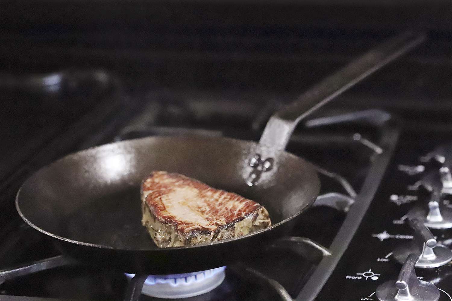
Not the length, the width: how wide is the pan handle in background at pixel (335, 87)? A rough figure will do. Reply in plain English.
My estimate is 2 cm.
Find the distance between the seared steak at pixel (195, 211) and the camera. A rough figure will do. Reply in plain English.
I'd say 73 cm.
